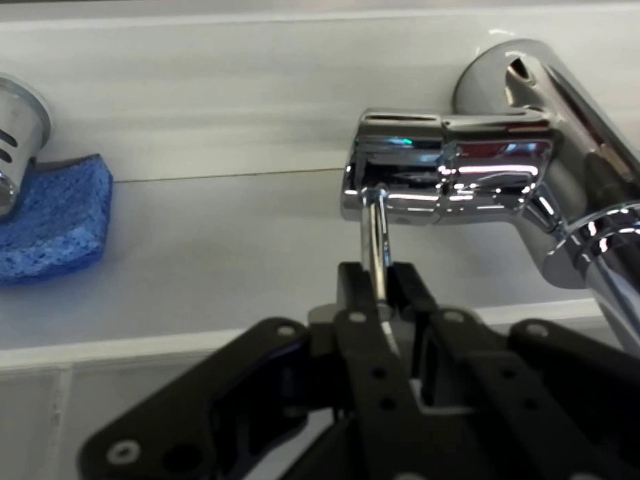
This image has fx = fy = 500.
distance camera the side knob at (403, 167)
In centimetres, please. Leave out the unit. 20.6
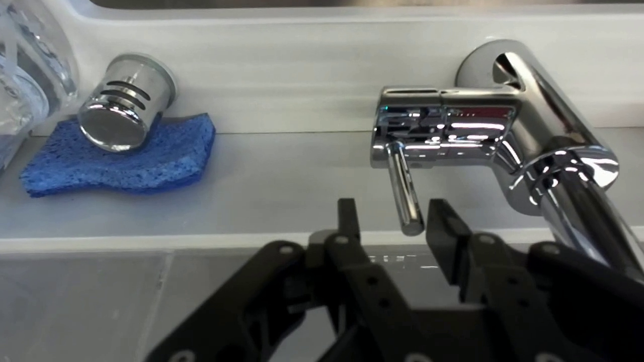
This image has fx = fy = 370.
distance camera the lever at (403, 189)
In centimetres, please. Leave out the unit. 18.1
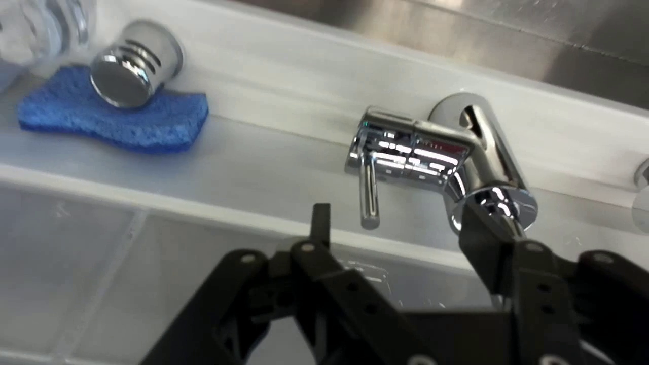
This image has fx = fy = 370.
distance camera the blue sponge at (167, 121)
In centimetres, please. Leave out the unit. 26.2
